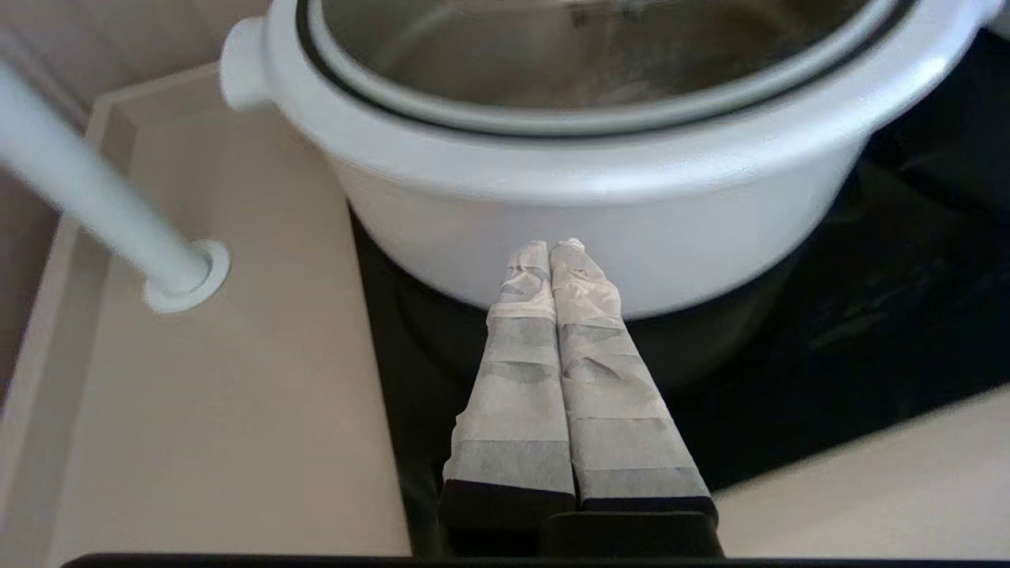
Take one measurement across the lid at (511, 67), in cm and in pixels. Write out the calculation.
True size ≈ 21.1 cm
Edges: (331, 67), (828, 67)
Size in pixels = 828 - 331 = 497 px
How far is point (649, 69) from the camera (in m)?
0.36
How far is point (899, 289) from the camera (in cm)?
27.7
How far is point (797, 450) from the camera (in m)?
0.24
